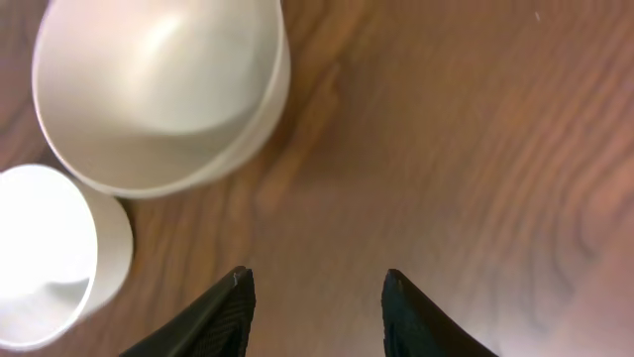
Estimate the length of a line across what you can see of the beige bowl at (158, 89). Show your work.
Actual size ≈ 16.1 cm
Opposite edges: (34, 99), (285, 99)
Size in the image = 285 - 34 = 251 px
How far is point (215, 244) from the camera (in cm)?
23.3
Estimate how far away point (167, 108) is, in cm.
25.1
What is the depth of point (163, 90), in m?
0.253
